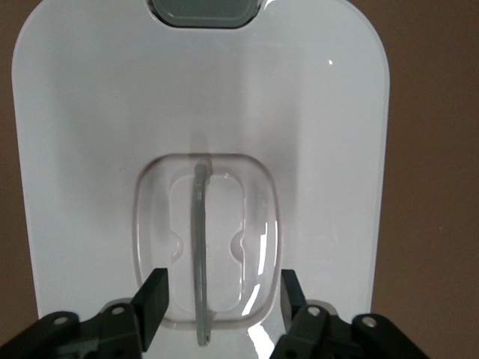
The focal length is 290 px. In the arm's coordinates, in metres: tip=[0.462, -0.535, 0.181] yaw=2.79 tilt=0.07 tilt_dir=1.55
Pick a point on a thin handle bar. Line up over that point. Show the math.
Thin handle bar: at (198, 255)
Going straight down, the gripper lands at: (225, 267)
Error right in the picture ~ -0.017 m
Error up in the picture ~ 0.010 m
Picture right, in the arm's axes = (cos(yaw), sin(yaw)) = (cos(2.79), sin(2.79)) = (-0.939, 0.344)
Picture up, in the arm's axes = (-sin(yaw), cos(yaw)) = (-0.344, -0.939)
Move = error right * picture right + error up * picture up = -0.017 * (-0.939, 0.344) + 0.010 * (-0.344, -0.939) = (0.013, -0.015) m
New position = tip + move = (0.462, -0.535) + (0.013, -0.015) = (0.475, -0.550) m
Distance to move = sqrt(0.013**2 + (-0.015)**2) = 0.01985 m
Lined up already (within 0.02 m)? 0.01985 < 0.02, so yes
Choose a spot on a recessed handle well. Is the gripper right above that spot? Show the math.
Recessed handle well: at (258, 225)
Going straight down, the gripper lands at: (225, 267)
Error right in the picture ~ 0.023 m
Error up in the picture ~ 0.029 m
Picture right, in the arm's axes = (cos(yaw), sin(yaw)) = (cos(2.79), sin(2.79)) = (-0.939, 0.344)
Picture up, in the arm's axes = (-sin(yaw), cos(yaw)) = (-0.344, -0.939)
Move = error right * picture right + error up * picture up = 0.023 * (-0.939, 0.344) + 0.029 * (-0.344, -0.939) = (-0.032, -0.019) m
New position = tip + move = (0.462, -0.535) + (-0.032, -0.019) = (0.430, -0.554) m
Distance to move = sqrt((-0.032)**2 + (-0.019)**2) = 0.037 m
Lined up (within 0.02 m)? 0.037 >= 0.02, so no
